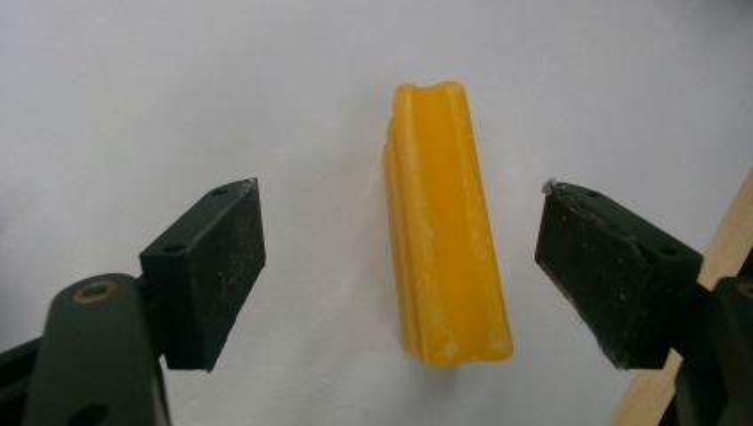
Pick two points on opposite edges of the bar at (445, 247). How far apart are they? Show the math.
Actual size ≈ 10.5 cm
Edge pixels: (425, 88), (460, 363)
Size in the image = √((460 − 425)² + (363 − 88)²) = 277 px
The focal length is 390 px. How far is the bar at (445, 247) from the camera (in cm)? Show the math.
Distance = focal length × actual size / size in the image = 390 × 10.5 / 277 = 14.8 cm
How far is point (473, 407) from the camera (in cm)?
18.7
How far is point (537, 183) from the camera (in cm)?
22.3
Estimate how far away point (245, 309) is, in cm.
19.3
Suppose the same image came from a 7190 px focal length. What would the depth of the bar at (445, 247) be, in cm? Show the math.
Distance = focal length × actual size / size in the image = 7190 × 10.5 / 277 = 272.5 cm
